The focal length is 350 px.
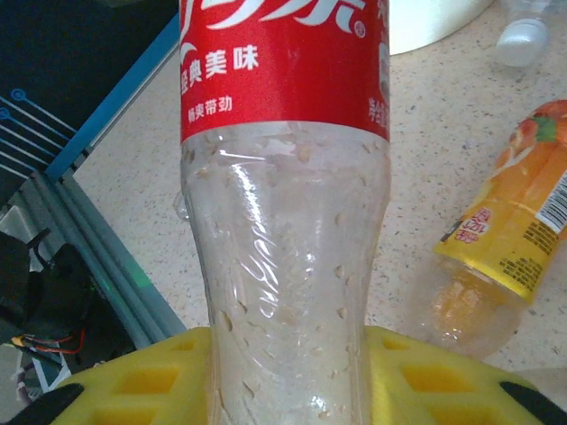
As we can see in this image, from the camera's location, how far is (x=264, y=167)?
2.58 inches

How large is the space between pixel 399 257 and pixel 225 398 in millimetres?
232

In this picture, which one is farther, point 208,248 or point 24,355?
point 24,355

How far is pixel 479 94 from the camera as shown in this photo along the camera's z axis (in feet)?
1.000

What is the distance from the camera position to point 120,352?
13.87 inches

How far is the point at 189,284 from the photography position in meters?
0.355

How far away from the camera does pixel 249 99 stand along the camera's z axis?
0.065 metres

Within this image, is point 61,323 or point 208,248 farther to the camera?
point 61,323

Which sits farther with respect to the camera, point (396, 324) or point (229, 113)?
point (396, 324)

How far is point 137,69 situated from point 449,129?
0.528 metres

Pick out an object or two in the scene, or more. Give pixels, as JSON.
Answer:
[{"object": "clear plastic bottle", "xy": [284, 176]}]

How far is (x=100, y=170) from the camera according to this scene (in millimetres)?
507

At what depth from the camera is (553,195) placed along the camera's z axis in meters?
0.197

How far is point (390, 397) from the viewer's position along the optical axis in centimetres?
6.2

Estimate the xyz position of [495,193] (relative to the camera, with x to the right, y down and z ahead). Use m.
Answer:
(0.129, -0.012, 0.213)

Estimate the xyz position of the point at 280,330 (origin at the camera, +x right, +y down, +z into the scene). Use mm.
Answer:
(-1, 22, 66)

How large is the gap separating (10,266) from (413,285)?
34.4 cm

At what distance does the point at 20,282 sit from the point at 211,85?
13.44 inches
